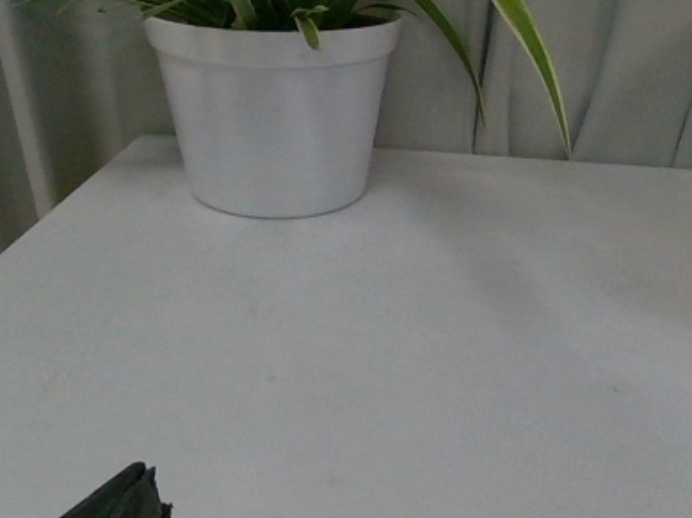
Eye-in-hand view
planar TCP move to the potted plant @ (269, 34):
left: 0.076 meters and up: 0.021 meters
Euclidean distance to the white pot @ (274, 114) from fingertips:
0.419 meters
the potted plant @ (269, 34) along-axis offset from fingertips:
0.390 meters
